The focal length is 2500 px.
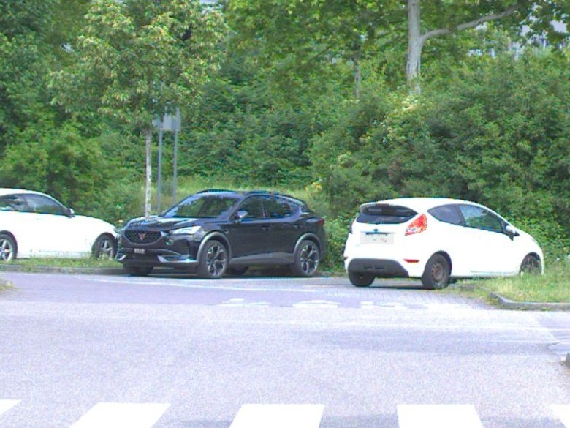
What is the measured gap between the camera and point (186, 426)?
50.0 feet

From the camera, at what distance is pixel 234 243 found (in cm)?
4244

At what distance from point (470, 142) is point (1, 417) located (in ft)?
116

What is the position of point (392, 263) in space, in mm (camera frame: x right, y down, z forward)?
(1698, 777, 39480)

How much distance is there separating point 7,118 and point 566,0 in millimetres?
14598

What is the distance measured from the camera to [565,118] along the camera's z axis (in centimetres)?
4864

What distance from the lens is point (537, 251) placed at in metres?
40.8

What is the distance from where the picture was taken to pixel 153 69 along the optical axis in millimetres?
45856

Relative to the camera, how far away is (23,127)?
5727 centimetres

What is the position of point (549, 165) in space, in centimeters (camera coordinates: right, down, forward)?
(521, -94, 4906)

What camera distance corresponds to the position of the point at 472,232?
39.5 metres

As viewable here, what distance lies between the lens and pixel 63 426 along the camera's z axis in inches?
592

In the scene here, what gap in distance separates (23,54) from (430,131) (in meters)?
11.1

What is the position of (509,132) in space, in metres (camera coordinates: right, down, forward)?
(4.41, -1.60, 49.06)

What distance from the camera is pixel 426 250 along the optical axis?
3903cm
